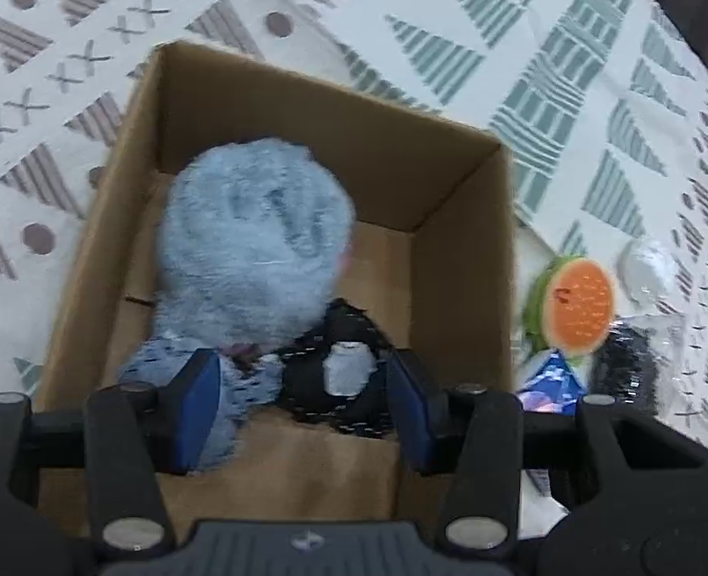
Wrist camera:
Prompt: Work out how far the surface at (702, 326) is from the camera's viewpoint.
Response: Approximately 44.0 centimetres.

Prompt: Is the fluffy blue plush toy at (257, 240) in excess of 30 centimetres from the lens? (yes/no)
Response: No.

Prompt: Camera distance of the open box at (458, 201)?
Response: The depth is 27.8 centimetres.

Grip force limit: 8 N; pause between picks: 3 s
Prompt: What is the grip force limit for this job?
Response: 8 N

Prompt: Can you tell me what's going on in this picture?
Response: A gripper is positioned over an open cardboard box holding soft, fluffy items, with a few small objects beside it on a patterned cloth.

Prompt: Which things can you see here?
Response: A cardboard box, a fluffy blue-grey item, a black and white item, an orange and green fruit-like object, a blue packet, a clear bag with dark contents, a small white object, a patterned cloth and a gripper.

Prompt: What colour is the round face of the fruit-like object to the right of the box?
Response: Orange with a green edge

